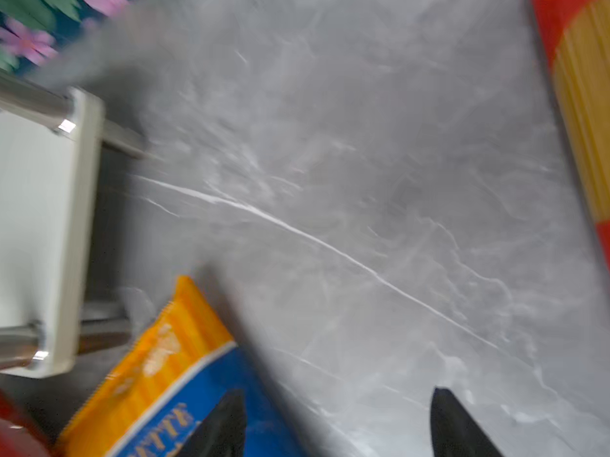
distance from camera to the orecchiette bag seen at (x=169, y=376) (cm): 22.1
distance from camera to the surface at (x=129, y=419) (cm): 22.4
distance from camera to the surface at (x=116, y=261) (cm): 31.9
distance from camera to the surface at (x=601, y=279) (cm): 16.3
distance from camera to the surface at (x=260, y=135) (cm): 26.8
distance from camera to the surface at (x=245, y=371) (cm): 22.6
